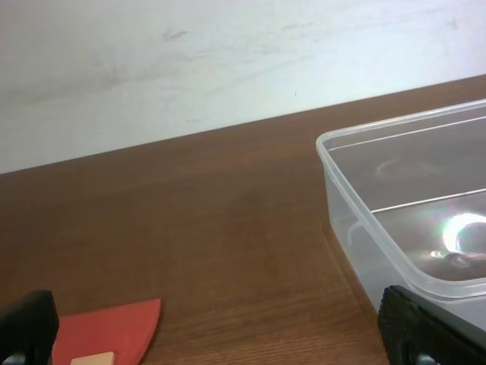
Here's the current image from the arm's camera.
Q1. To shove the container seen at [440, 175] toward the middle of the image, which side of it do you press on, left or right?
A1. Right.

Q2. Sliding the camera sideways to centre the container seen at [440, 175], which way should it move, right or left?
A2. Right.

